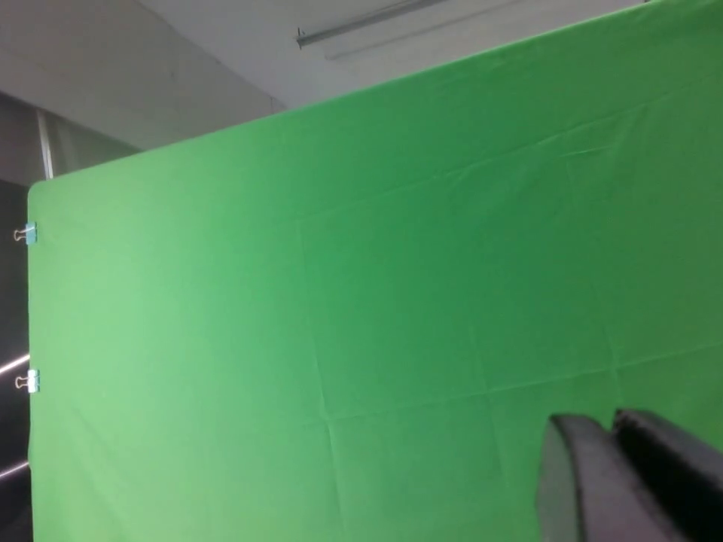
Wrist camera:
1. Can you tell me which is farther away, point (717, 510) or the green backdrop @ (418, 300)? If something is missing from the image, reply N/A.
the green backdrop @ (418, 300)
